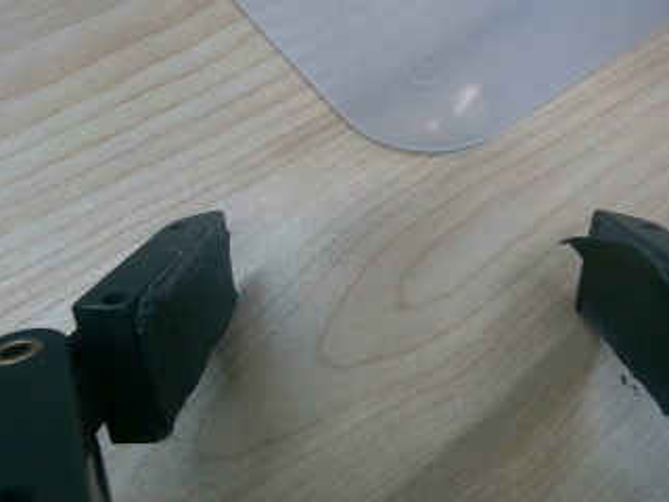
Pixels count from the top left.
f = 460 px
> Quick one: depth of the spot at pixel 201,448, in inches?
Approximately 3.6 inches.
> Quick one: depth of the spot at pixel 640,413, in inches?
Approximately 3.5 inches.
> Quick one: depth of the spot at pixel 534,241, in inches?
Approximately 4.1 inches.
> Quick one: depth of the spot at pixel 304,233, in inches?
Approximately 4.4 inches.
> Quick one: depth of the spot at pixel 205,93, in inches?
Approximately 5.2 inches.
